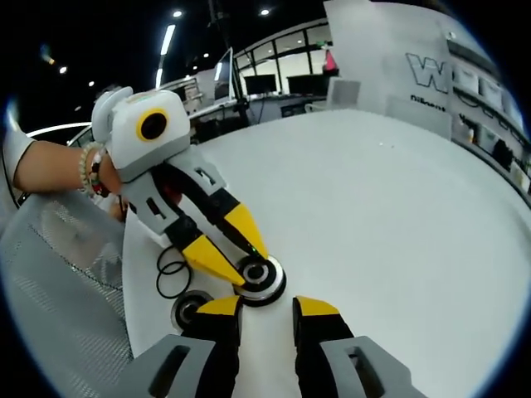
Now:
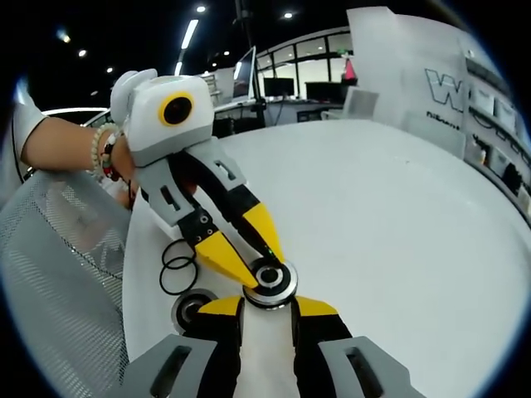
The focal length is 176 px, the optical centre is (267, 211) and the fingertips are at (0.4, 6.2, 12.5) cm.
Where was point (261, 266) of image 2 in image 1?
[247, 264]
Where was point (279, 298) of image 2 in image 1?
[266, 293]
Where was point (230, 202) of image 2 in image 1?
[212, 206]
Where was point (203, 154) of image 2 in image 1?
[183, 163]
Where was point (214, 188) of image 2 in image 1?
[196, 195]
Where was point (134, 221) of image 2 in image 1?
[128, 233]
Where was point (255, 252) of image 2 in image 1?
[241, 251]
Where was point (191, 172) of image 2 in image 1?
[174, 182]
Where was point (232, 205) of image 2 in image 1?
[215, 208]
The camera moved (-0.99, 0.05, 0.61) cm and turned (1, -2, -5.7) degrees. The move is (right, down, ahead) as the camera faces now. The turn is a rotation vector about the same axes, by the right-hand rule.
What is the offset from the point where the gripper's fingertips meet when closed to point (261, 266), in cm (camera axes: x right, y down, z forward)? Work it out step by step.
Same point in image 1: (247, 264)
Lens distortion: small
Corrected for the turn = (247, 264) rotated by (-1, 2, 5.7) degrees = (248, 265)
Parallax in x = 248 - 261 = -13 px
Pixels from centre = 248 - 267 = -19 px
Depth = (focal length · move right - pixels from centre · move ahead) / parallax = (176 · (-0.99) - (-19) · 0.61) / (-13) = (-174.24 - (-11.59)) / (-13) = -162.65 / (-13) = 12.5 cm
Right of the camera = (x - centre x) · depth / focal length = (261 - 267) · 12.5 / 176 = -0.4 cm
Down from the camera = (y - centre y) · depth / focal length = (266 - 211) · 12.5 / 176 = 3.9 cm
From the fingertips = (right, down, depth) - fingertips = (-0.4, 3.9, 12.5) - (0.4, 6.2, 12.5) = (-0.8, -2.3, 0.0) cm
Between the fingers? no
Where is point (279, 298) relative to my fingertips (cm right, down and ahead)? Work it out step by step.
Same point in image 1: (266, 293)
Lens distortion: too large to triangulate
Depth by eye ≈ 11.2 cm
Right of the camera ≈ 0.8 cm
Down from the camera ≈ 6.1 cm
From the fingertips = (right, down, depth) - fingertips = (0.8, 6.1, 11.2) - (0.4, 6.2, 12.5) = (0.4, -0.1, -1.3) cm
Between the fingers? yes
